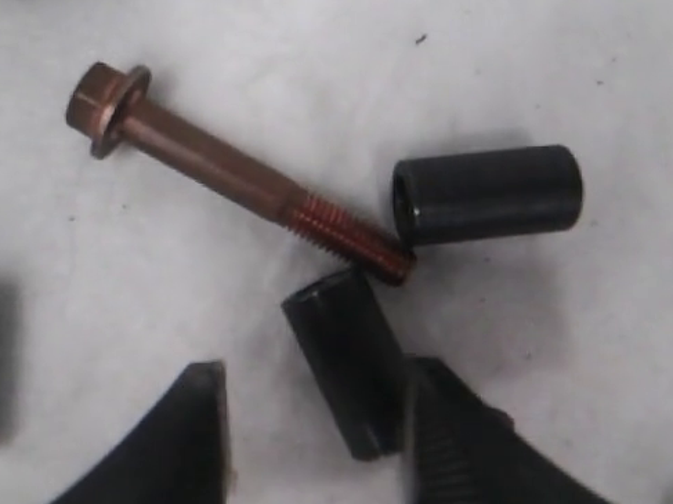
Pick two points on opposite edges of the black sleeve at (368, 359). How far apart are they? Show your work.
Real span ≈ 1.7 cm
Edges: (317, 384), (398, 346)
Apparent span = √((398 − 317)² + (384 − 346)²) = 89 px
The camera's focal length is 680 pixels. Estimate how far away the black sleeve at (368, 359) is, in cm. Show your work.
Distance from the camera = focal length × real span / apparent span = 680 × 1.7 / 89 = 13.0 cm
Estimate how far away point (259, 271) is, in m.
0.146
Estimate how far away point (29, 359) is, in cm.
14.2
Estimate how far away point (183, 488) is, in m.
0.084
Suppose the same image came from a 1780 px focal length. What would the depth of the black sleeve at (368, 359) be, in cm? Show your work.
Distance from the camera = focal length × real span / apparent span = 1780 × 1.7 / 89 = 34.0 cm
